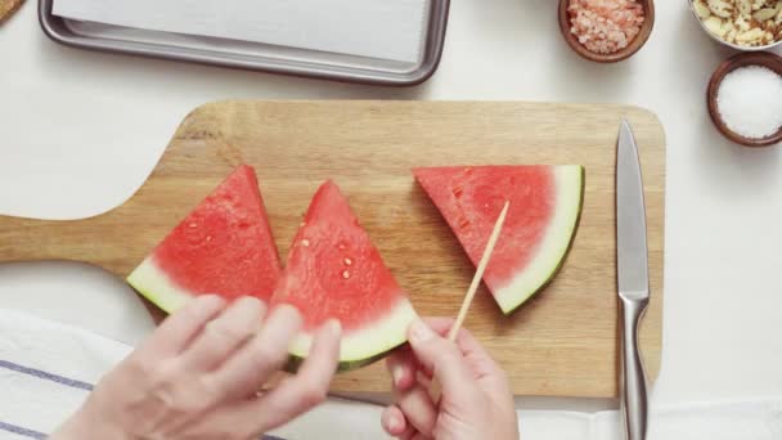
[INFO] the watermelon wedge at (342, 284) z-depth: 82.6 cm
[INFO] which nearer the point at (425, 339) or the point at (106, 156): the point at (425, 339)
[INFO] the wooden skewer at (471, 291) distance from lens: 80.2 cm
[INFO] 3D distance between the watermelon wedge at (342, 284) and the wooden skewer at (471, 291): 8.5 cm
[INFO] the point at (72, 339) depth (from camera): 89.3 cm
